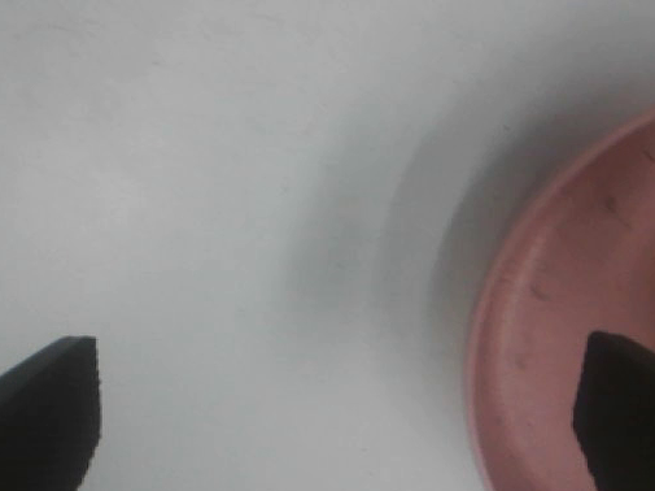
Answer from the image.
Q: Along the tool's pointing axis, how far past the tip is the round pink plate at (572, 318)?
A: 9.6 centimetres
Q: How far is the round pink plate displaced sideways from the gripper fingers?
A: Right 8.3 centimetres
